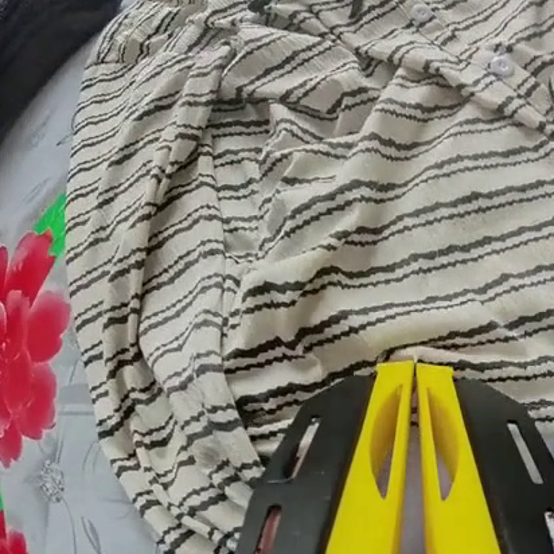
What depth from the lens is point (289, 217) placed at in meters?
0.24

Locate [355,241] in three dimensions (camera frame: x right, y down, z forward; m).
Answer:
(0.045, -0.022, 0.223)

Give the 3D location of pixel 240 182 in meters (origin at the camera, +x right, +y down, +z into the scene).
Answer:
(-0.031, -0.073, 0.301)

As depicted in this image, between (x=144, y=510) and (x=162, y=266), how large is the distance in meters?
0.17

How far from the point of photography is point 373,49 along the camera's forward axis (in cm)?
28.7

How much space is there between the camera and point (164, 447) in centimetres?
24.5

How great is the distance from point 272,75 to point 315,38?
0.160ft

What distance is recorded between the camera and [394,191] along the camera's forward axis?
0.24 meters

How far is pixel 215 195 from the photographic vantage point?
300 millimetres

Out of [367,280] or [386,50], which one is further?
[386,50]

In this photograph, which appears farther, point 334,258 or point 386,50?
point 386,50

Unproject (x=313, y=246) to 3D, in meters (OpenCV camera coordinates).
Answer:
(0.021, -0.018, 0.225)

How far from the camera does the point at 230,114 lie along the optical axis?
32.5cm

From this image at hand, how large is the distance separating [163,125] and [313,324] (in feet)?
0.78

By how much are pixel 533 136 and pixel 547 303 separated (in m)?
0.13

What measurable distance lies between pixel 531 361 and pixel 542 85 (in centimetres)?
22.4

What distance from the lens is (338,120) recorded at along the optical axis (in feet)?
0.93

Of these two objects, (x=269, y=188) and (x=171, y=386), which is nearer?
(x=171, y=386)

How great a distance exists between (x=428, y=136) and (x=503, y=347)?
6.38 inches

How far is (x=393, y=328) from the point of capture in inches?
7.99

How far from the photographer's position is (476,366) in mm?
187
